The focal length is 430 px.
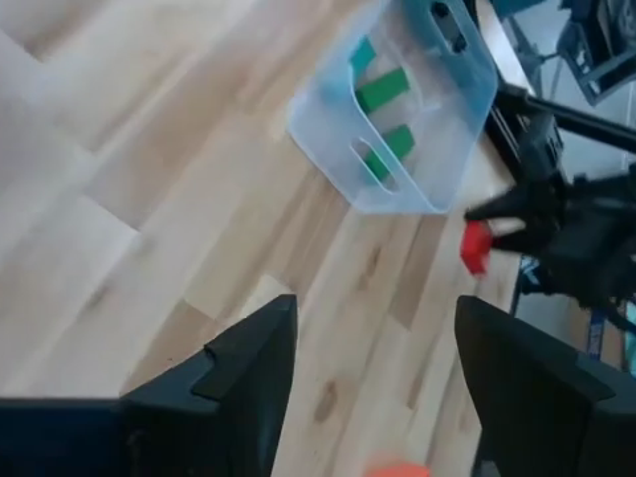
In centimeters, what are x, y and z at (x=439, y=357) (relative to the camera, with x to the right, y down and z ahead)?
(13.0, 12.7, 45.0)

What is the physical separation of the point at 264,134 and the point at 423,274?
22.3cm

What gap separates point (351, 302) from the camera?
1.216 feet

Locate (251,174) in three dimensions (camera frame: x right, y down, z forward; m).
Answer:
(-0.048, -0.046, 0.315)

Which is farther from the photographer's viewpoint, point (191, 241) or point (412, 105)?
point (412, 105)

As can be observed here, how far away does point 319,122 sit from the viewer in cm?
31.6

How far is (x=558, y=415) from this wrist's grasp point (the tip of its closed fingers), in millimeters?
50

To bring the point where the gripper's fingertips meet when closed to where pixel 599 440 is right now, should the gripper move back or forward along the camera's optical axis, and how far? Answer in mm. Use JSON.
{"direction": "back", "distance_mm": 53}

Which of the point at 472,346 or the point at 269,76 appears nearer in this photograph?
the point at 472,346

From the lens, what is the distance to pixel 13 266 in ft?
0.72

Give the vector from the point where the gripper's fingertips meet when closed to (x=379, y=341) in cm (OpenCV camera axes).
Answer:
(4.0, 7.4, 28.1)

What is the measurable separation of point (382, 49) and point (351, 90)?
0.17m

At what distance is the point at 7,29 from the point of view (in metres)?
0.23

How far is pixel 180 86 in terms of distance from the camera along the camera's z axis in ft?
0.94

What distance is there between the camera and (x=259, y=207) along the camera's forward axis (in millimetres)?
317

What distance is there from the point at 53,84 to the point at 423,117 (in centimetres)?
33.9

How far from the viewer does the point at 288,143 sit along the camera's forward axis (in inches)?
13.36

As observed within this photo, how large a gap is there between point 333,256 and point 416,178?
11.4 cm

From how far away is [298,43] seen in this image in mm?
355

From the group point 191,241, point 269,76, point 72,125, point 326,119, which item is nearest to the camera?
point 72,125

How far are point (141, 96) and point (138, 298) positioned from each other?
0.401 feet

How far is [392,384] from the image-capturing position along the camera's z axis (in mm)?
397

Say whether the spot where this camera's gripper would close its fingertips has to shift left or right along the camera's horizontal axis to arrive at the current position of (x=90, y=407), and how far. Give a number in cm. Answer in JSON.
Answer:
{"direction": "left", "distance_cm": 3.6}

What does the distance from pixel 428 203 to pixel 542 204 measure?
0.11 meters

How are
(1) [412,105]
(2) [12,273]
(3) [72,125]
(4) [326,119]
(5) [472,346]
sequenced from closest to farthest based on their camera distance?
(5) [472,346], (2) [12,273], (3) [72,125], (4) [326,119], (1) [412,105]

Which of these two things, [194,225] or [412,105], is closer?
[194,225]

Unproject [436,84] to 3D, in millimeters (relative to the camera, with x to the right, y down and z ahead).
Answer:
(131, -171, 467)
